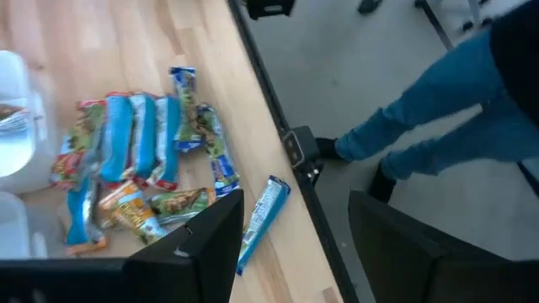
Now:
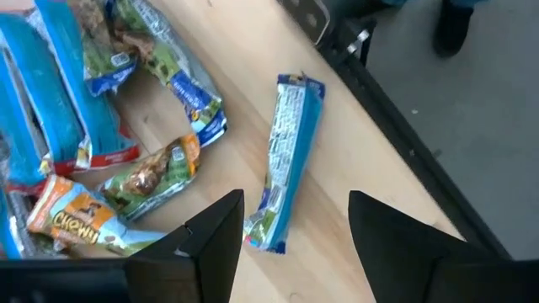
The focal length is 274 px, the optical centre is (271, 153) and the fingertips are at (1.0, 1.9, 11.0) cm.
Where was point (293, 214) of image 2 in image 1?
[254, 252]
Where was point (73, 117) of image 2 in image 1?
[153, 155]
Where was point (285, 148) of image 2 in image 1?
[262, 212]
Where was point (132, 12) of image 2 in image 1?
[209, 118]
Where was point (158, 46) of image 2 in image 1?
[217, 139]
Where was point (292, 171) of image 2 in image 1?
[262, 226]
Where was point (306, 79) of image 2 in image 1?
[283, 182]
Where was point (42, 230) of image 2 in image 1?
[109, 209]
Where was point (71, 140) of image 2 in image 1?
[149, 166]
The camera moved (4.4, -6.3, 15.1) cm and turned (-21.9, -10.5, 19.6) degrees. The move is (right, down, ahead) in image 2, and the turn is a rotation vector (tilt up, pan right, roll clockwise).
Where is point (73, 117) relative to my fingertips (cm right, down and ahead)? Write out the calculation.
Match in image 1: (153, 155)
Lens distortion: small
With the camera's turn undone = (153, 155) rotated by (21.9, 10.5, -19.6) degrees = (194, 82)
Shift in x = 194 - 73 = 121 px
Pixels from centre = 194 - 271 = -77 px
Depth = (focal length * move right - pixels from centre * move ahead) / shift = (274 * 4.4 - (-77) * 15.1) / 121 = (1205.6 - (-1162.7)) / 121 = 2368.3 / 121 = 19.6 cm
Right of the camera: about -14.4 cm
Down from the camera: about -2.7 cm
Offset = (right, down, depth) - fingertips = (-14.4, -2.7, 19.6) - (1.0, 1.9, 11.0) = (-15.4, -4.6, 8.6) cm
If I closed now, would that point be between the fingertips? no
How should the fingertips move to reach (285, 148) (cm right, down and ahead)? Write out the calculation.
Match in image 1: (262, 212)
Lens distortion: small
With the camera's turn undone = (262, 212) rotated by (21.9, 10.5, -19.6) degrees = (315, 99)
Shift in y = 99 - 148 = -49 px
Pixels from centre = 99 - 153 = -54 px
Depth = (focal length * move down - pixels from centre * move ahead) / shift = (274 * (-6.3) - (-54) * 15.1) / (-49) = (-1726.2 - (-815.4)) / (-49) = -910.8 / (-49) = 18.6 cm
Right of the camera = (x - centre x) * depth / focal length = (285 - 271) * 18.6 / 274 = 1.0 cm
Down from the camera = (y - centre y) * depth / focal length = (148 - 153) * 18.6 / 274 = -0.3 cm
Offset = (right, down, depth) - fingertips = (1.0, -0.3, 18.6) - (1.0, 1.9, 11.0) = (0.0, -2.2, 7.6) cm
If I closed now, would that point be between the fingertips? no
